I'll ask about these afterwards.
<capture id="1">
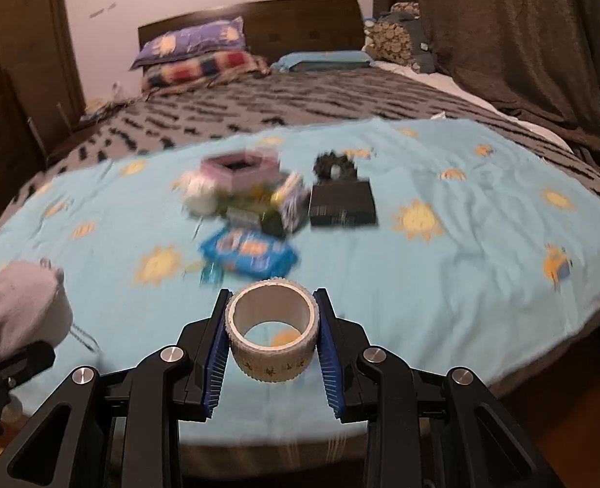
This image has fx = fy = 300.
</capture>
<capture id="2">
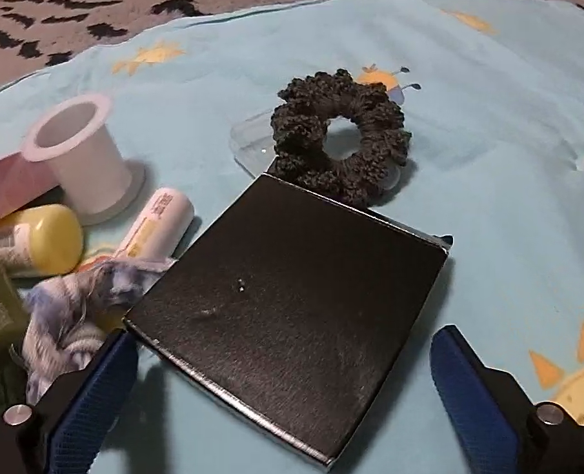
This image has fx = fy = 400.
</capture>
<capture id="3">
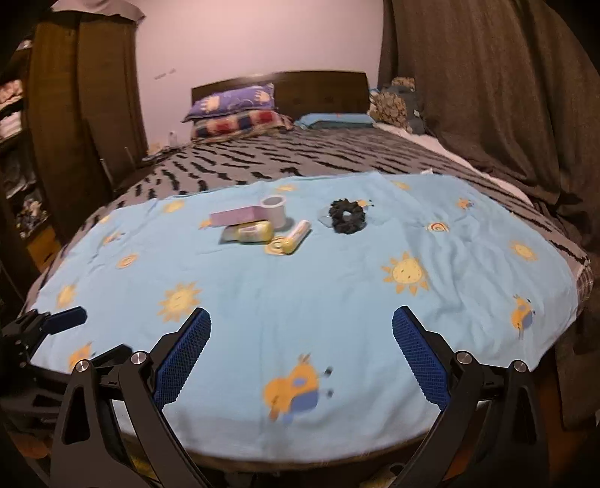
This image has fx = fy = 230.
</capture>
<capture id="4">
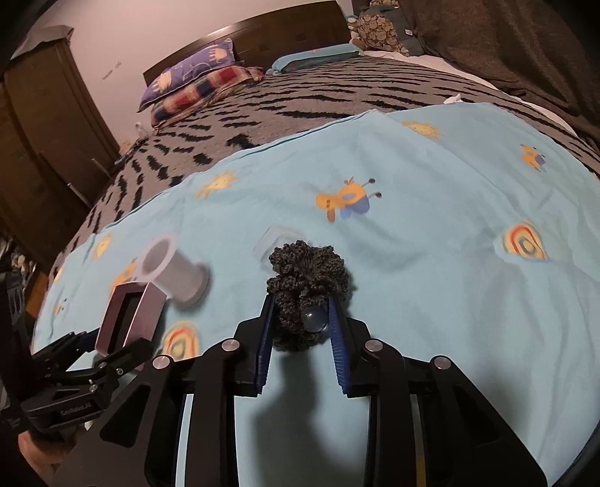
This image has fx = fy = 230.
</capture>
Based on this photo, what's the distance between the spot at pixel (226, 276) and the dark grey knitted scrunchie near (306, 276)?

about 7.9 cm

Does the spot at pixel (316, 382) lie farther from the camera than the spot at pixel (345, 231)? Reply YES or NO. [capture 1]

NO

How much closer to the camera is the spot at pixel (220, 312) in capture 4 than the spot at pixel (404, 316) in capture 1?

6.7 cm

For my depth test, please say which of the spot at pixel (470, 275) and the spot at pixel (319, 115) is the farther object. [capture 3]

the spot at pixel (319, 115)

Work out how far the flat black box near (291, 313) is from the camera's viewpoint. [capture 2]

about 10.4 cm

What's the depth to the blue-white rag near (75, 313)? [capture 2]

about 10.2 cm

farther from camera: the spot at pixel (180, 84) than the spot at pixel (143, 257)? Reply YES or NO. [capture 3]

YES

